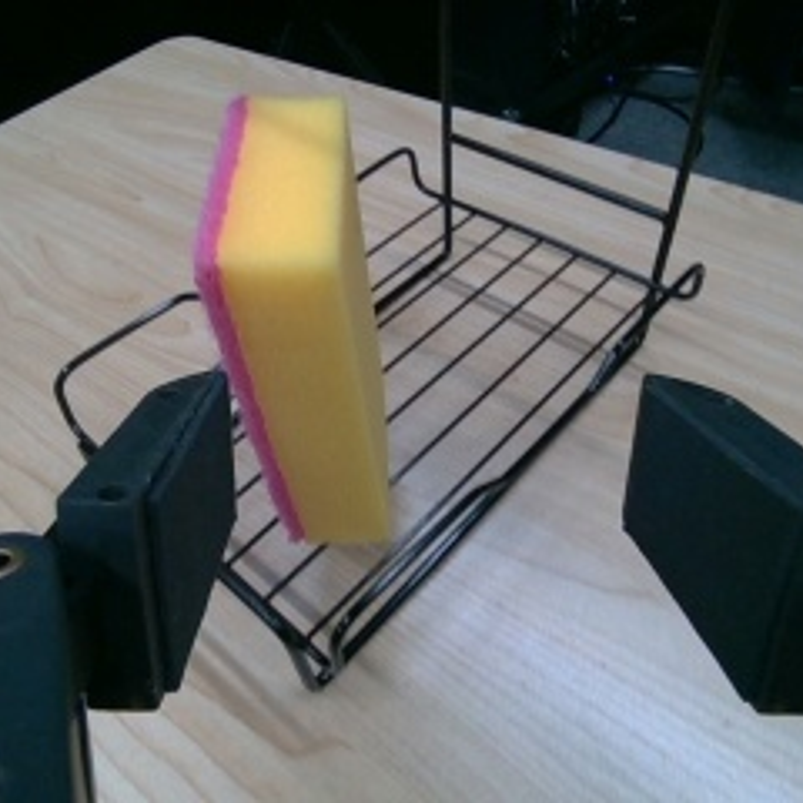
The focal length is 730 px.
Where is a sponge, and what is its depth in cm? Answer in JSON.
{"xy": [282, 279], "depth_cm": 14.1}
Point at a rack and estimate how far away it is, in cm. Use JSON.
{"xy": [513, 316], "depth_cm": 33.1}
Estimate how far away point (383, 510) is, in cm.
20.4
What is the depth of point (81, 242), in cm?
40.9
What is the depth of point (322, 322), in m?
0.149
